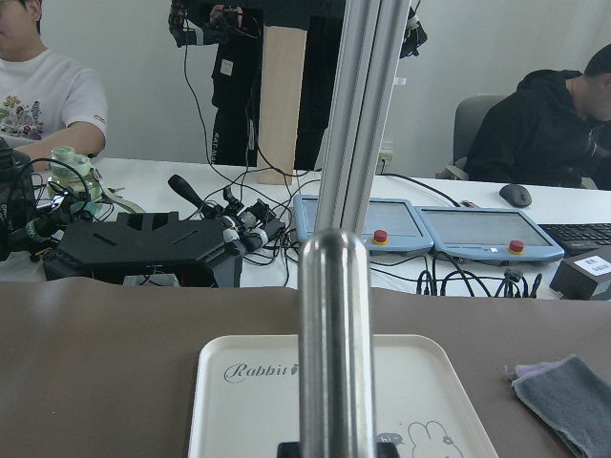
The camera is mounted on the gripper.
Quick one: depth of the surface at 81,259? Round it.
0.64 metres

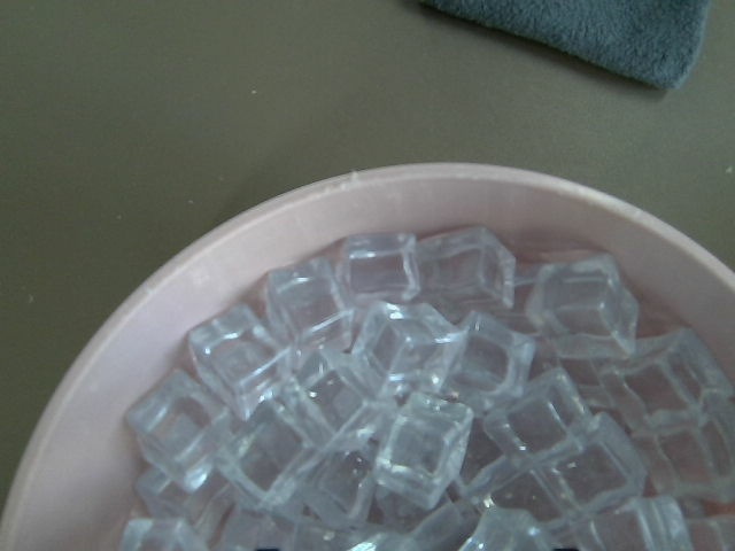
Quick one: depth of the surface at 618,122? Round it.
0.23 metres

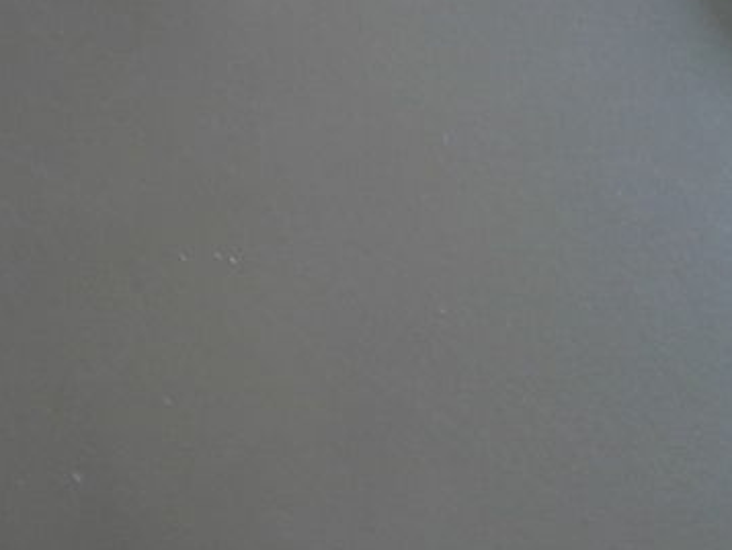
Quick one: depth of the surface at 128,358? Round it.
0.24 metres

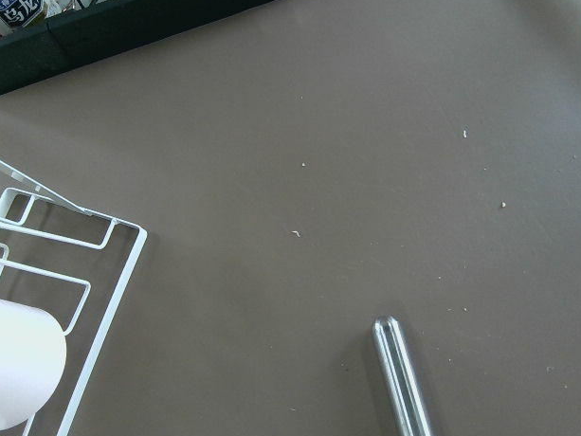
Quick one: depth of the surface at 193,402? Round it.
0.34 metres

